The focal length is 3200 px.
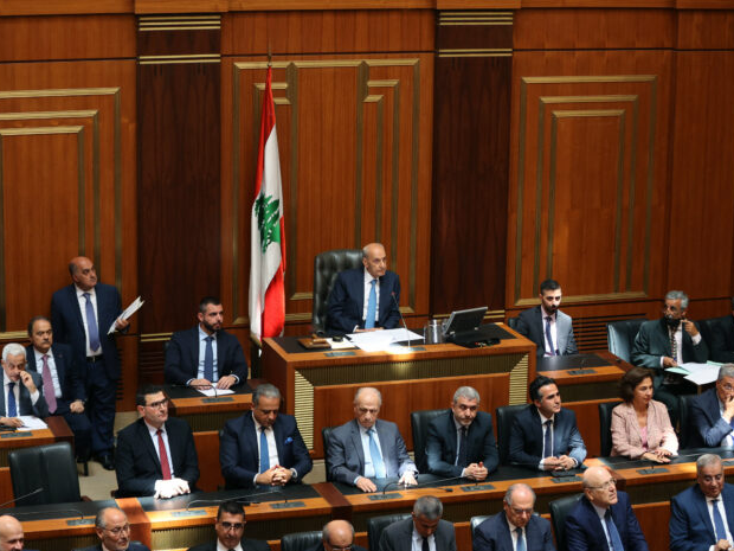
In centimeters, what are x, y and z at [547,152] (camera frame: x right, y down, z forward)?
(125, -85, 2218)

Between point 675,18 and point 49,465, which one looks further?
point 675,18

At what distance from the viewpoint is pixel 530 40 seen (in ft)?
71.7

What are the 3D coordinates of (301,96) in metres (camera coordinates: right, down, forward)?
(-0.43, -1.17, 21.03)

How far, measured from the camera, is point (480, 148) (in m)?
21.7

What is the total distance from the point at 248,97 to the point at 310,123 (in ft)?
1.74

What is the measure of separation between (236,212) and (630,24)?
10.6 feet

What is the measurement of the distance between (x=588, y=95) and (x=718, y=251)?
1.75m

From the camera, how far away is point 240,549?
14.9 meters

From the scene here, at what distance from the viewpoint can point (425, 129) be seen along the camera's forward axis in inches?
852

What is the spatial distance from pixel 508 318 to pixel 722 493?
6327mm

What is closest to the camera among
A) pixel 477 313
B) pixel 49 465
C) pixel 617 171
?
pixel 49 465

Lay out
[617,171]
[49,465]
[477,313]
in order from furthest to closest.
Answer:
[617,171], [477,313], [49,465]

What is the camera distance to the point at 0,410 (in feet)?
58.7

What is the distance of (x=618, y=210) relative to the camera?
22.7 metres

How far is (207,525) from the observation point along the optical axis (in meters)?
15.1

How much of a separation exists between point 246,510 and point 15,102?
5.09 m

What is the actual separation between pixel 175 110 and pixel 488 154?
2505mm

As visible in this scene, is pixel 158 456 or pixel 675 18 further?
pixel 675 18

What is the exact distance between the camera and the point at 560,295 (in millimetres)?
20321

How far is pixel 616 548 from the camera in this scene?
51.4ft

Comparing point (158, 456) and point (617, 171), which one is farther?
point (617, 171)

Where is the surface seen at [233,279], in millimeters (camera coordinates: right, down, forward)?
(-882, 24, 21225)
